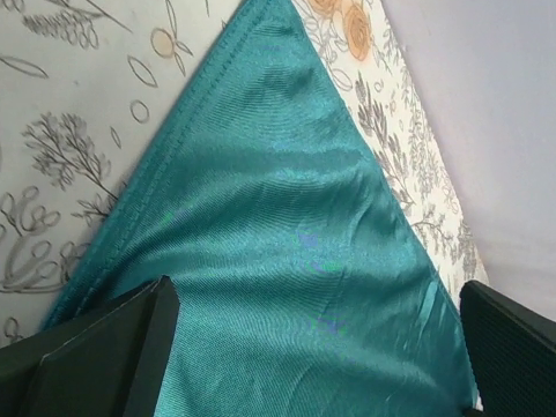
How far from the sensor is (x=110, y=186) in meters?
0.141

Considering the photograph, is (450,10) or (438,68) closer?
(450,10)

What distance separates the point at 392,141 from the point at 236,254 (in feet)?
0.481

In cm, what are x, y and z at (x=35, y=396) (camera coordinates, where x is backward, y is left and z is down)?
(-8.0, 3.8, 3.0)

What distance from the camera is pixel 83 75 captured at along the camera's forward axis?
0.133 meters

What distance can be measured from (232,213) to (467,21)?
174 millimetres

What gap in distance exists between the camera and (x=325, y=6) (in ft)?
0.733

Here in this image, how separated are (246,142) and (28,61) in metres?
0.079

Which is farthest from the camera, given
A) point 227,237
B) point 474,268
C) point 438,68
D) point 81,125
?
point 474,268

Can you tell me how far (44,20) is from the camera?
124mm

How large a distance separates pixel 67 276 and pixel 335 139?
0.141 meters

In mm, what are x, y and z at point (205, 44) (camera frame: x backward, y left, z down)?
(-166, 23, -53)

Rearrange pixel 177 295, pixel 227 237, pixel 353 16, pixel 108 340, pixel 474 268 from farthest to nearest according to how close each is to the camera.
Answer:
pixel 474 268 → pixel 353 16 → pixel 227 237 → pixel 177 295 → pixel 108 340

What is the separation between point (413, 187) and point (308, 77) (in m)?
0.140

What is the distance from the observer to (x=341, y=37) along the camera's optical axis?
23.6 centimetres

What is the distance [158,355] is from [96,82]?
0.245ft

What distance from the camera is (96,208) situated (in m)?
0.137

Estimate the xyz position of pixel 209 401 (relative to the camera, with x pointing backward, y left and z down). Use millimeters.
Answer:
(-176, 24, 68)

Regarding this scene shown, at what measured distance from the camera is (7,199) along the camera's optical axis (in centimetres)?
11.9

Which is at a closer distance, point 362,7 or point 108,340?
point 108,340

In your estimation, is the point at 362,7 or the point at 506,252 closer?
the point at 362,7

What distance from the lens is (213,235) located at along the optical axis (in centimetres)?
17.4

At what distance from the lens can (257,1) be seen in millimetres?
184
